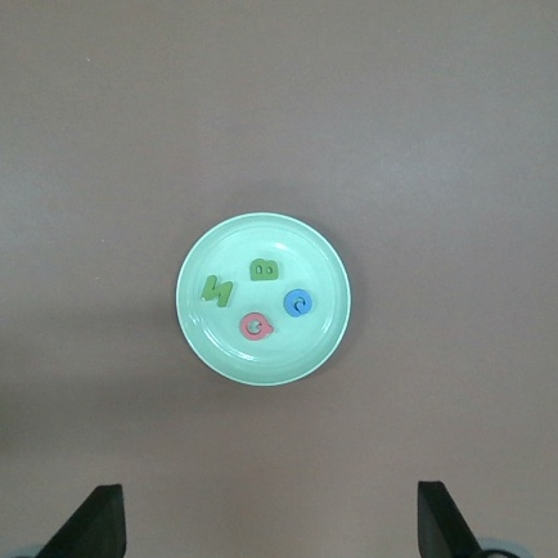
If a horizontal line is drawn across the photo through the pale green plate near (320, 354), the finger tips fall below it.
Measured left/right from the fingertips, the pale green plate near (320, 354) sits 34 millimetres to the right.
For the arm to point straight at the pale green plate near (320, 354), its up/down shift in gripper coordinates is 39 millimetres down.
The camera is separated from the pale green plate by 578 millimetres.
